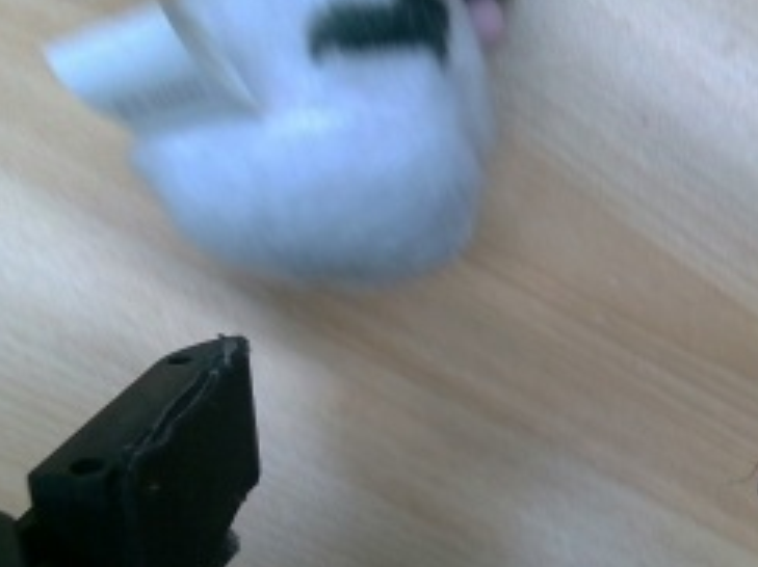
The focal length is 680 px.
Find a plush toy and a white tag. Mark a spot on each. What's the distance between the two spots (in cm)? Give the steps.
Plush toy: at (310, 157), depth ≈ 8.5 cm
White tag: at (145, 66), depth ≈ 7.7 cm
Gap across the image ≈ 1.9 cm
Depth gap = 8.5 − 7.7 = 0.8 cm
Straight-line distance = √(gap across the image² + depth gap²) = √(1.9² + 0.8²) = 2.1 cm
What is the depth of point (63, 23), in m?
0.131
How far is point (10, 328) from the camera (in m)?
0.141
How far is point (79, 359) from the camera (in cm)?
14.3
